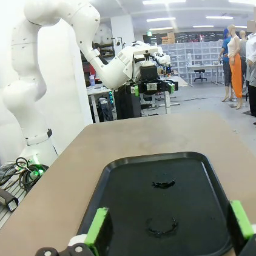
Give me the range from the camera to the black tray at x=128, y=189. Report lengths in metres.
That's 0.47 m.
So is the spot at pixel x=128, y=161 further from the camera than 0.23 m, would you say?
Yep
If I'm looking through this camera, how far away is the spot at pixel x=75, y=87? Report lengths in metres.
Approximately 1.79 m.
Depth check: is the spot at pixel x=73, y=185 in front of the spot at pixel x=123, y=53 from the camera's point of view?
Yep
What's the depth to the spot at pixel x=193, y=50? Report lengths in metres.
Roughly 5.50 m from the viewpoint.
